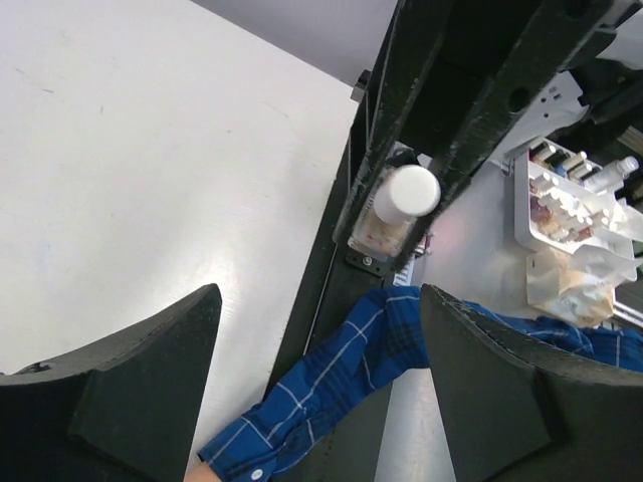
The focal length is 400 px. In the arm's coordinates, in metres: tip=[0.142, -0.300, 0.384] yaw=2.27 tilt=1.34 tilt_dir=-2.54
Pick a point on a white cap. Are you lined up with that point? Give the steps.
White cap: pixel (407, 196)
Going straight down, the gripper lands at: (209, 384)
Offset right in the image ≈ 0.013 m
Offset up in the image ≈ 0.020 m
Image right, in the arm's axes = (cos(yaw), sin(yaw)) = (cos(2.27), sin(2.27)) = (-0.644, 0.765)
Image up, in the arm's axes = (-sin(yaw), cos(yaw)) = (-0.765, -0.644)
Move = offset right × image right + offset up × image up = 0.013 × (-0.644, 0.765) + 0.020 × (-0.765, -0.644) = (-0.024, -0.003) m
Goal = tip + move = (0.142, -0.300) + (-0.024, -0.003) = (0.118, -0.303) m
Length of the move = √((-0.024)² + (-0.003)²) = 0.024 m
Lined up (within 0.02 m)? 0.024 ≥ 0.02, so no
